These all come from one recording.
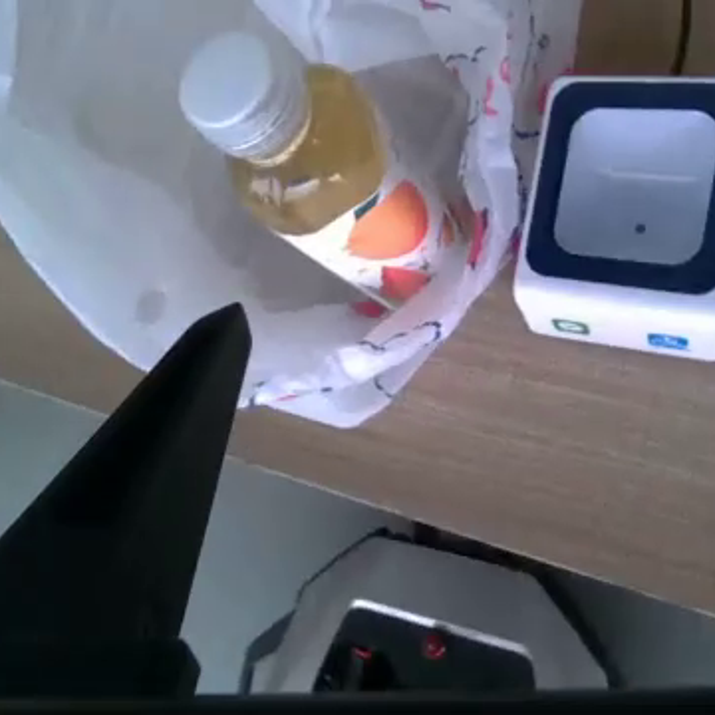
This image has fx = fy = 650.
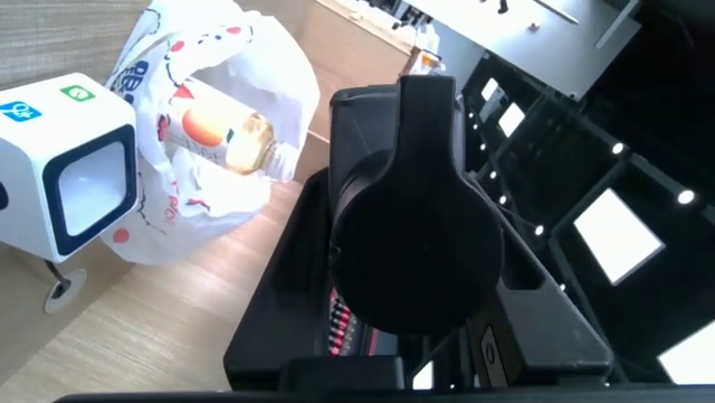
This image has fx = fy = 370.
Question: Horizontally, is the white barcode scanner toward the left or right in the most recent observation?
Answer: left

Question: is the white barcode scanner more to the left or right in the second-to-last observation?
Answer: right

